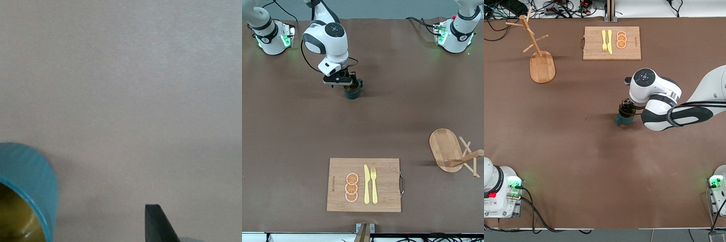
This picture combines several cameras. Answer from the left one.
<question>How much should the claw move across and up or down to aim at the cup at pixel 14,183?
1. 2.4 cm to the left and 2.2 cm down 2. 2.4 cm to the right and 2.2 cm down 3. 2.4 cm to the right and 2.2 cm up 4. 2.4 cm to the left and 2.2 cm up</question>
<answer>4</answer>
